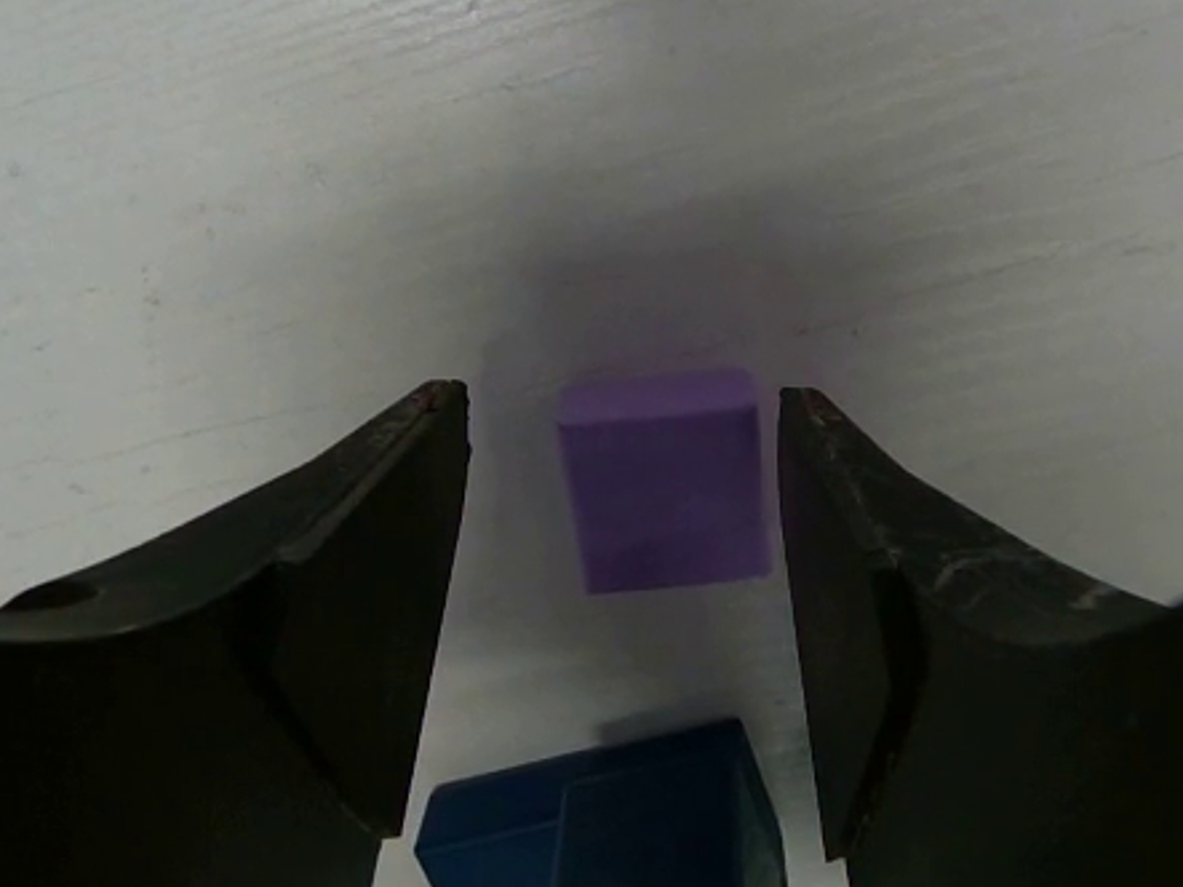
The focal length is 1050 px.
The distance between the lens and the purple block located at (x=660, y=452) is 15 cm.
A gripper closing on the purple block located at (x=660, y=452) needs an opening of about 3 cm.
